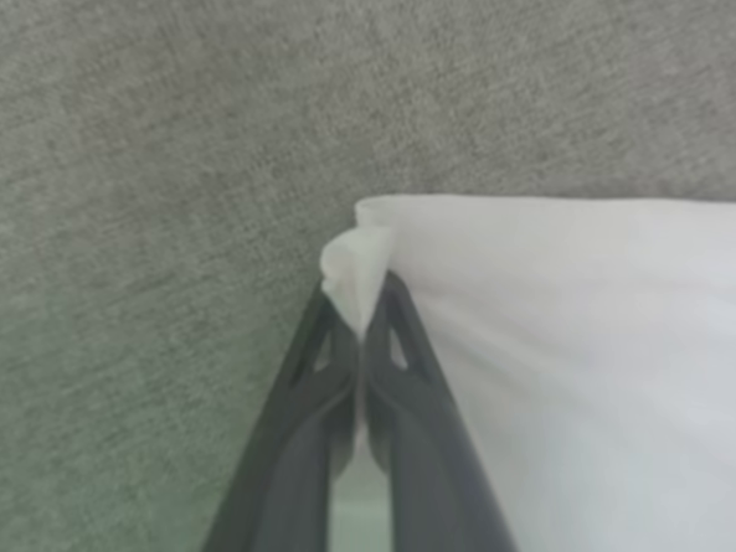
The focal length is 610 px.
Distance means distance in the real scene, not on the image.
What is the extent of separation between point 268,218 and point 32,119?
4.1 centimetres

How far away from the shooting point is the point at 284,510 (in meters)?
0.065

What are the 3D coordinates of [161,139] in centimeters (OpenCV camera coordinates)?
(-3.4, -2.3, 10.1)

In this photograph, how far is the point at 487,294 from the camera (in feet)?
0.349

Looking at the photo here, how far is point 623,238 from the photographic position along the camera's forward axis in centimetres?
10.7

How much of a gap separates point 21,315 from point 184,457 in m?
0.036

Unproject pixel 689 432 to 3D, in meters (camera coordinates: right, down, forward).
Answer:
(0.059, 0.029, 0.111)

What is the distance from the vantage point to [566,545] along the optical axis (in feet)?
0.369

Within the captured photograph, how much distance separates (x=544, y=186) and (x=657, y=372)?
0.039 meters

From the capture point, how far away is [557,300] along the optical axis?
10.7 cm

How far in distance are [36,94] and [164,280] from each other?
3.7 centimetres

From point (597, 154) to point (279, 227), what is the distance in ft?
0.191

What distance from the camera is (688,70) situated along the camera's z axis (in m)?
0.108

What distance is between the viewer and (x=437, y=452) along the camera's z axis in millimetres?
70

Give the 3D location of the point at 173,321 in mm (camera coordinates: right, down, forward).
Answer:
(-33, 8, 105)

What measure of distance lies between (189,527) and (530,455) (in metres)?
0.062

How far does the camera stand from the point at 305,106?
0.103 m

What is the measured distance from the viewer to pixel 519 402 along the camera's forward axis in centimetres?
10.9
